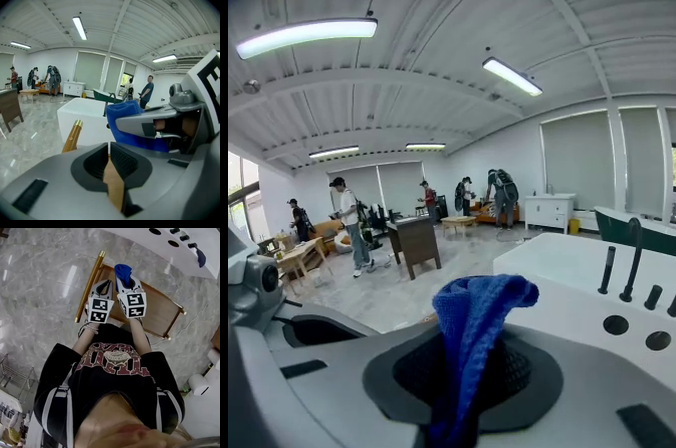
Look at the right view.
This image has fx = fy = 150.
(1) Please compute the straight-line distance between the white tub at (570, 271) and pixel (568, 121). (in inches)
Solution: 143.3 in
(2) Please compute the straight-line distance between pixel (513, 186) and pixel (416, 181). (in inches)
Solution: 141.1 in
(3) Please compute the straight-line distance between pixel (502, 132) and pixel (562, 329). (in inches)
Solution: 176.6 in
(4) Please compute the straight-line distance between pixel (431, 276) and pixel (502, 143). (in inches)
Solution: 151.5 in
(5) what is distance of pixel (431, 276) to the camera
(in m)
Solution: 1.938 m
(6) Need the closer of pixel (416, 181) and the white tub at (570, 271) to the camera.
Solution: the white tub at (570, 271)
